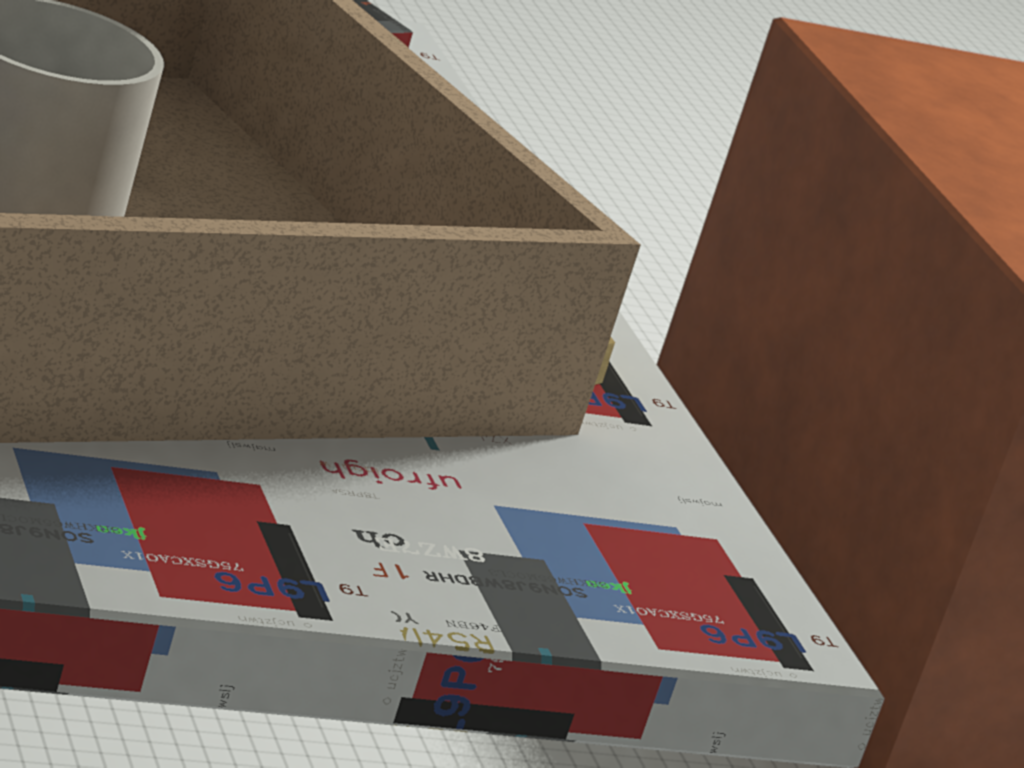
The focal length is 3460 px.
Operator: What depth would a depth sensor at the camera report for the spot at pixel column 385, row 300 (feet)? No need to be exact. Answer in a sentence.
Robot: It's 4 feet away.
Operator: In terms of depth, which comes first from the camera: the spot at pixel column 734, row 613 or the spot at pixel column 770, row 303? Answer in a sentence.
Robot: The spot at pixel column 734, row 613 is the nearer one.
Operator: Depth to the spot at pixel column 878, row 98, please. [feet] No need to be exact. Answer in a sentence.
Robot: The camera is 8 feet from the spot at pixel column 878, row 98.
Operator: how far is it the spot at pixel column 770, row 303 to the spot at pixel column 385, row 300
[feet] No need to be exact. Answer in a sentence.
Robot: The distance is about 5 feet.
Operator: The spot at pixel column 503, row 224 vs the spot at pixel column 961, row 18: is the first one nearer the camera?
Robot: yes
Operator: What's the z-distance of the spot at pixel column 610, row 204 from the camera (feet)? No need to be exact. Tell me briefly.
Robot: Close to 11 feet.
